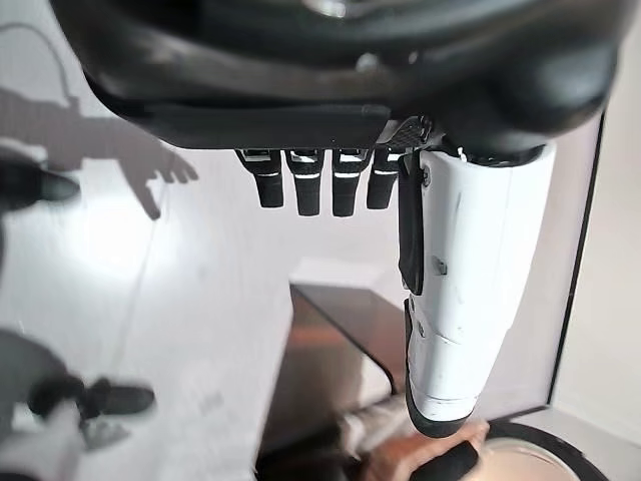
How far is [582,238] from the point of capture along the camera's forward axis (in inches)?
65.54

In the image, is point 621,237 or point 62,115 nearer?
point 62,115

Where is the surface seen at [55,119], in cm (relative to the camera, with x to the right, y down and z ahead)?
(-36.4, -15.3, 43.2)

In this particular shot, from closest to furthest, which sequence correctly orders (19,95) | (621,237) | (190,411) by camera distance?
(19,95)
(190,411)
(621,237)

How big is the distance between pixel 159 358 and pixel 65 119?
389mm

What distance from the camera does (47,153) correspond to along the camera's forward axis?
17.04 inches

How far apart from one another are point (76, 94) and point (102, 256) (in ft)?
0.741

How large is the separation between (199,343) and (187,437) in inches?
7.01

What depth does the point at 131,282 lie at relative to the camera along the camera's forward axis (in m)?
0.513

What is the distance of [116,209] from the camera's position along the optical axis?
1.596 ft

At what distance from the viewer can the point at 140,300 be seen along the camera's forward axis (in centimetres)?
52.5

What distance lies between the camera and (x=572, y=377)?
5.271ft

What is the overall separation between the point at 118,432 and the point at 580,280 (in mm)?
1965

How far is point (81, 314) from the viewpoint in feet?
1.569

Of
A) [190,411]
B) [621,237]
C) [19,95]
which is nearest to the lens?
[19,95]

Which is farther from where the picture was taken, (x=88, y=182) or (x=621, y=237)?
(x=621, y=237)

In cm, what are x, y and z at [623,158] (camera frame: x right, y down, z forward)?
(144.8, -37.5, 159.3)

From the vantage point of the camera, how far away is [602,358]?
1546mm

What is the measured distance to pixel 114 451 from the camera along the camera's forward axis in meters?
0.529

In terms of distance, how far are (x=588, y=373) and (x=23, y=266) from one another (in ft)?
6.920

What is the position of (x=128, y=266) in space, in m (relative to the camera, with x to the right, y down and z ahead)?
(-0.312, 0.048, 0.508)

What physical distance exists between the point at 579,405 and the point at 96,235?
206.3cm
